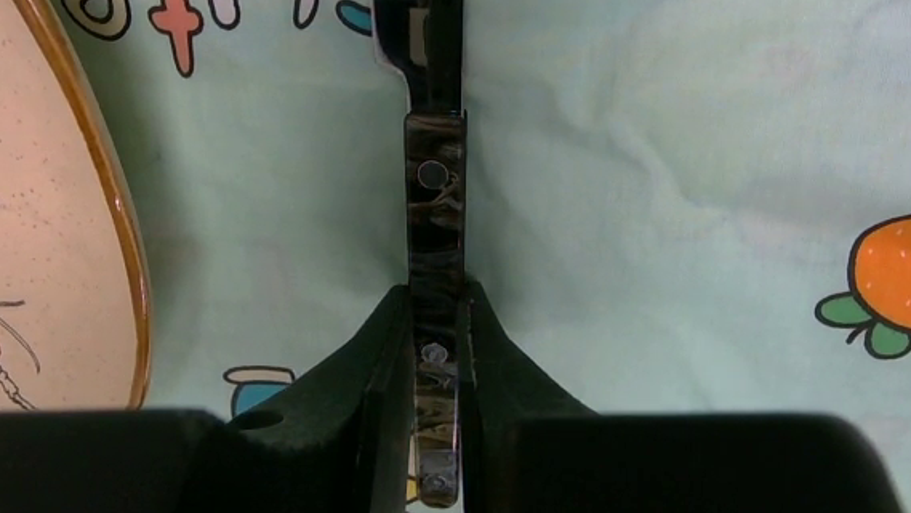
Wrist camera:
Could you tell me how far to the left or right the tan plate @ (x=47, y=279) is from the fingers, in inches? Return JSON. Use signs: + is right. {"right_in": -3.8}
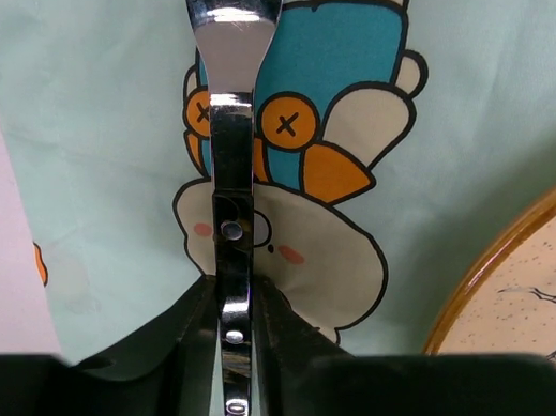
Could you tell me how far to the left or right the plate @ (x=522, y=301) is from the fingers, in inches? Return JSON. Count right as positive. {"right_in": 2.9}
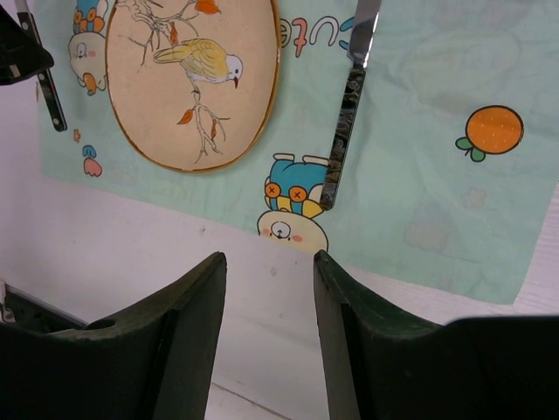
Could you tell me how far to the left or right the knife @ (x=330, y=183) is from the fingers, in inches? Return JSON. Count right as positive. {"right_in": 1.9}
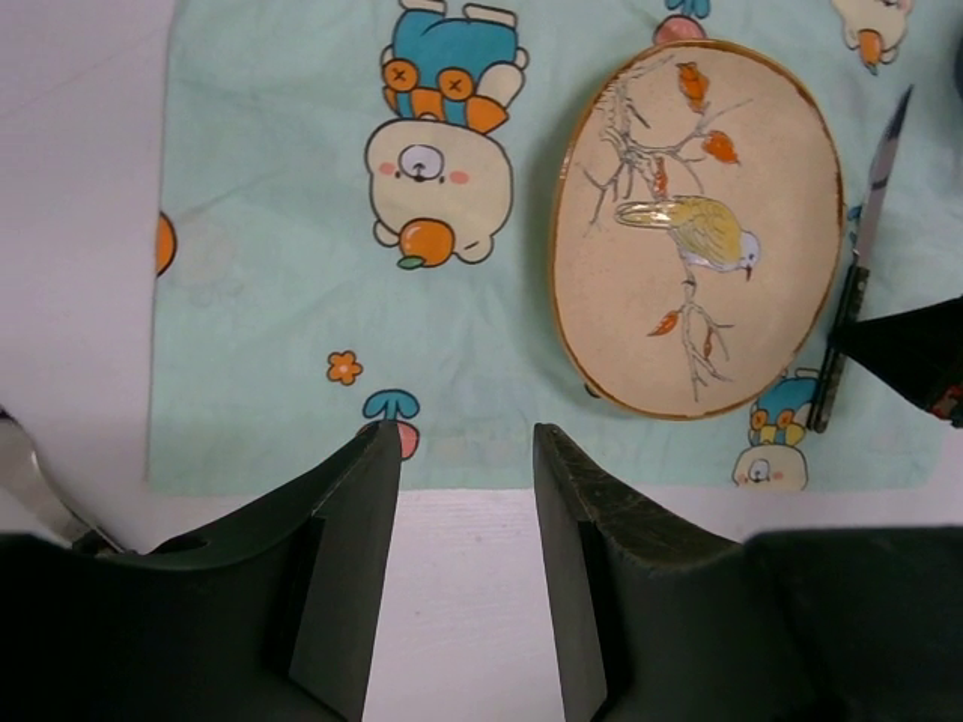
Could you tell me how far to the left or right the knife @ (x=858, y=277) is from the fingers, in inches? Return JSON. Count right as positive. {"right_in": 10.1}
